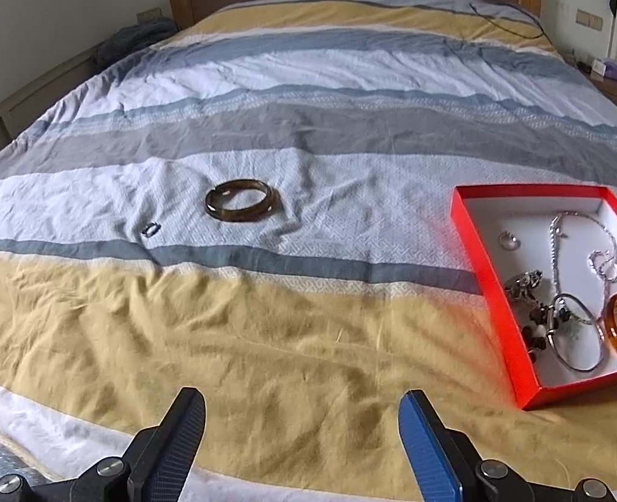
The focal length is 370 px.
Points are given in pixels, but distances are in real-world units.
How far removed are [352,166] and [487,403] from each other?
0.30 meters

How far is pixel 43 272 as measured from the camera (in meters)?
0.35

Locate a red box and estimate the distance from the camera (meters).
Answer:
(491,275), 0.251 meters

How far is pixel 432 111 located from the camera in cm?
52.9

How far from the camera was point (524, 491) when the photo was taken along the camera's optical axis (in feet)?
0.19

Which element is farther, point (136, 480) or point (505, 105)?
point (505, 105)

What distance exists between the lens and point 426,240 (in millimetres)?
326

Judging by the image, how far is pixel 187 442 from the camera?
0.09m

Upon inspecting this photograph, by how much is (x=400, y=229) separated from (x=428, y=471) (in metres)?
0.28

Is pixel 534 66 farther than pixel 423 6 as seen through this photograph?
No

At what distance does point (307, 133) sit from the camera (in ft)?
1.61

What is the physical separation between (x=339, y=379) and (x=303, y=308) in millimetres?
70

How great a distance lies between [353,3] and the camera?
1.21m

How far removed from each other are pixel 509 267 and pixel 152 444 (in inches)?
12.17

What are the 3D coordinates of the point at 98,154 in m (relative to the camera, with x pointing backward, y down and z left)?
(-0.569, -0.184, 0.371)

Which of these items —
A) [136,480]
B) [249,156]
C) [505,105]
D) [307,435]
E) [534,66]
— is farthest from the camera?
[534,66]

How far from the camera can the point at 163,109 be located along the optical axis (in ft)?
2.22

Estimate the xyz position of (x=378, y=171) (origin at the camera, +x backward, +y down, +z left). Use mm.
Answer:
(-412, -92, -80)
